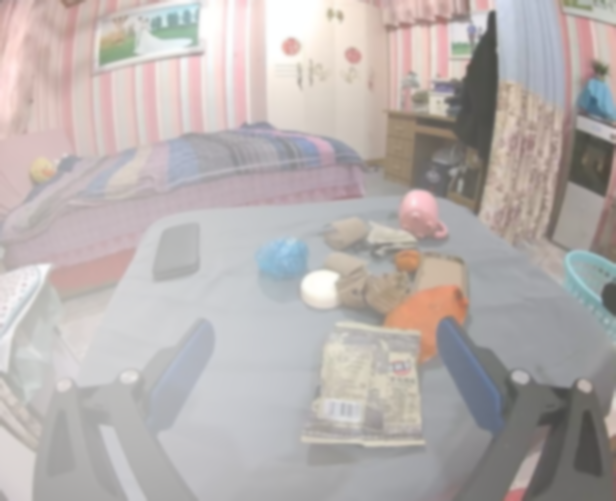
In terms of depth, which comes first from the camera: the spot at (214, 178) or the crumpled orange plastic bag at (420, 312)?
The crumpled orange plastic bag at (420, 312).
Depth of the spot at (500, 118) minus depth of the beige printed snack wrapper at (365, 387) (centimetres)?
72.6 cm.
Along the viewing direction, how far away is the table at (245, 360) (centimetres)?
25.6 cm.
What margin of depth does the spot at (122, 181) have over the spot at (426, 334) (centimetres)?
74.2 cm.
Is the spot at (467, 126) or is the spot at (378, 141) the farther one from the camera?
The spot at (378, 141).
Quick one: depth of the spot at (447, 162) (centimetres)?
215.0 cm.
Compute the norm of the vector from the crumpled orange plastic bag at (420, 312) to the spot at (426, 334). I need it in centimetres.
2.5 cm.
